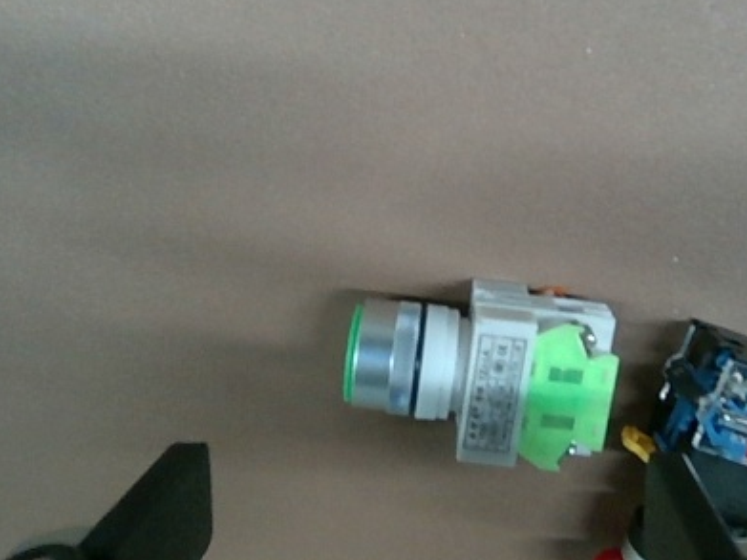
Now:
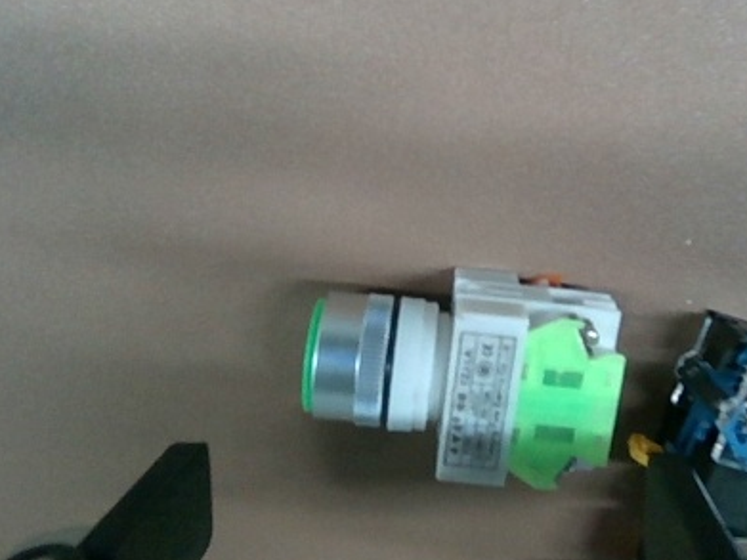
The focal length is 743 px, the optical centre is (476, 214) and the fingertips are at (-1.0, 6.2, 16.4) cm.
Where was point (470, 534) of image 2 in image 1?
[483, 511]
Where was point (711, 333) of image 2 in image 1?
[694, 339]
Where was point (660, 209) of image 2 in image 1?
[650, 230]
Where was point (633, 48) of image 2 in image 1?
[629, 92]
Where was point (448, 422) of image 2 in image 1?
[467, 411]
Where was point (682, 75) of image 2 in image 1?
[671, 117]
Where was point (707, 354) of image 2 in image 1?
[691, 356]
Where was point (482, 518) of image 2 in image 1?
[493, 496]
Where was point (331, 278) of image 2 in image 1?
[366, 285]
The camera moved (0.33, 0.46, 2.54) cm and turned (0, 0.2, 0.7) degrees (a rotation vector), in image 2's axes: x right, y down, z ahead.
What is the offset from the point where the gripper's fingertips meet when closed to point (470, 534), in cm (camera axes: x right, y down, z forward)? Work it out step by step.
Same point in image 1: (483, 511)
Lens distortion: small
With the camera's turn undone = (483, 511) rotated by (0, -0.2, -0.7) degrees = (484, 511)
Disparity in y = 511 − 534 = -23 px
Pixels from centre = 511 − 214 = 297 px
Depth = (focal length × move down − pixels from centre × move ahead) / disparity = (743 × 0.46 − 297 × 2.54) / (-23) = (341.78 − 754.38) / (-23) = -412.6 / (-23) = 17.9 cm
Right of the camera = (x − centre x) × depth / focal length = (470 − 476) × 17.9 / 743 = -0.1 cm
Down from the camera = (y − centre y) × depth / focal length = (534 − 214) × 17.9 / 743 = 7.7 cm
Offset = (right, down, depth) − fingertips = (-0.1, 7.7, 17.9) − (-1.0, 6.2, 16.4) = (0.9, 1.5, 1.5) cm
Would closing now pinch that exact spot? maybe
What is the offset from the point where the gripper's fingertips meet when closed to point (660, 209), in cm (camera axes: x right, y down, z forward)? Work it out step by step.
Same point in image 1: (650, 230)
Lens distortion: small
With the camera's turn undone = (650, 230) rotated by (0, -0.2, -0.7) degrees = (647, 228)
Disparity in y = 228 − 209 = 19 px
Pixels from centre = 228 − 214 = 14 px
Depth = (focal length × move down − pixels from centre × move ahead) / disparity = (743 × 0.46 − 14 × 2.54) / 19 = (341.78 − 35.56) / 19 = 306.22 / 19 = 16.1 cm
Right of the camera = (x − centre x) × depth / focal length = (660 − 476) × 16.1 / 743 = 4.0 cm
Down from the camera = (y − centre y) × depth / focal length = (209 − 214) × 16.1 / 743 = -0.1 cm
Offset = (right, down, depth) − fingertips = (4.0, -0.1, 16.1) − (-1.0, 6.2, 16.4) = (5.0, -6.3, -0.3) cm
Would closing now pinch that exact spot? no
